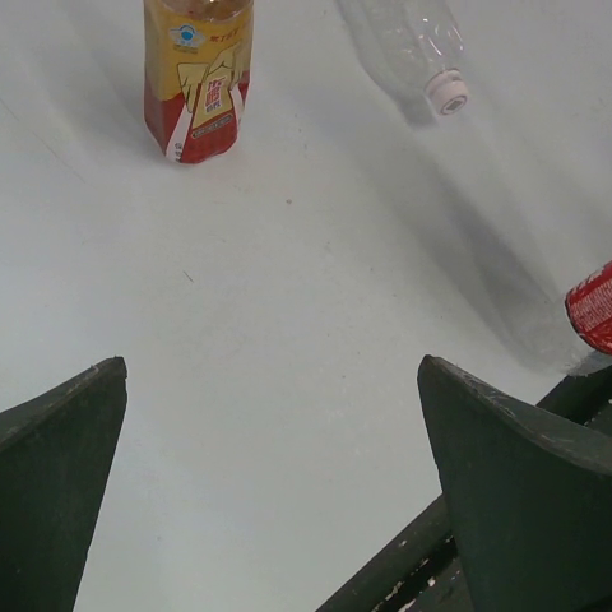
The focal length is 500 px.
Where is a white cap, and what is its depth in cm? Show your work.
Location: (448, 92)
Endpoints: (438, 74), (456, 110)
Size in pixels = sqrt((456 - 438)^2 + (110 - 74)^2) = 40 px
Real size ≈ 3.3 cm
Depth = focal length * real size / size in pixels = 500 * 3.3 / 40 = 41.2 cm
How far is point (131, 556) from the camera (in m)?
0.307
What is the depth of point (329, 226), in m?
0.405
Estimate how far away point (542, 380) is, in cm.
39.9
